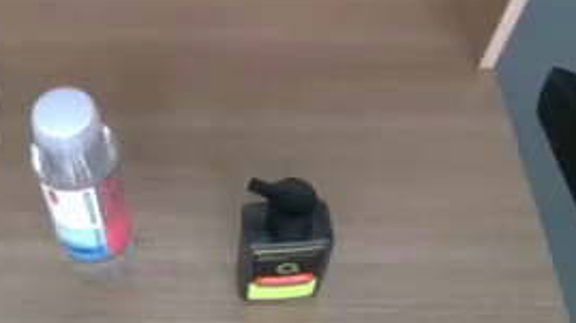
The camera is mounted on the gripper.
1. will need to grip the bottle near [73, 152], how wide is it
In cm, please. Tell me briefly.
Around 5.0 cm across.
